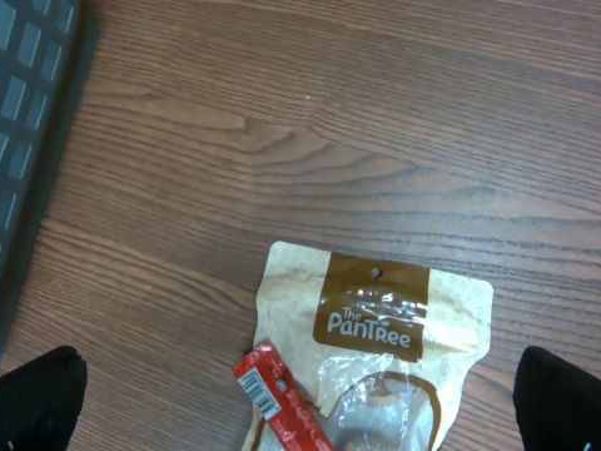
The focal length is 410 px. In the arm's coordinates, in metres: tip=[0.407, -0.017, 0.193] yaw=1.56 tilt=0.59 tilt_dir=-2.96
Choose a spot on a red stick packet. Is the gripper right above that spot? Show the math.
Red stick packet: pixel (262, 373)
Going straight down, the gripper lands at: (326, 307)
Gap right in the image ≈ -0.044 m
Gap up in the image ≈ -0.045 m
Image right, in the arm's axes = (cos(yaw), sin(yaw)) = (cos(1.56), sin(1.56)) = (0.011, 1.000)
Image up, in the arm's axes = (-sin(yaw), cos(yaw)) = (-1.000, 0.011)
Move = gap right · image right + gap up · image up = -0.044 · (0.011, 1.000) + (-0.045) · (-1.000, 0.011) = (0.045, -0.044) m
Target = tip + move = (0.407, -0.017) + (0.045, -0.044) = (0.452, -0.061) m
Distance to move = √(0.045² + (-0.044)²) = 0.063 m
Lined up (within 0.02 m)? 0.063 ≥ 0.02, so no
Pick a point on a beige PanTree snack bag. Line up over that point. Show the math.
Beige PanTree snack bag: pixel (373, 325)
Going straight down, the gripper lands at: (326, 307)
Gap right in the image ≈ 0.032 m
Gap up in the image ≈ -0.011 m
Image right, in the arm's axes = (cos(yaw), sin(yaw)) = (cos(1.56), sin(1.56)) = (0.011, 1.000)
Image up, in the arm's axes = (-sin(yaw), cos(yaw)) = (-1.000, 0.011)
Move = gap right · image right + gap up · image up = 0.032 · (0.011, 1.000) + (-0.011) · (-1.000, 0.011) = (0.011, 0.032) m
Target = tip + move = (0.407, -0.017) + (0.011, 0.032) = (0.418, 0.015) m
Distance to move = √(0.011² + 0.032²) = 0.034 m
Lined up already (within 0.02 m)? 0.034 ≥ 0.02, so no
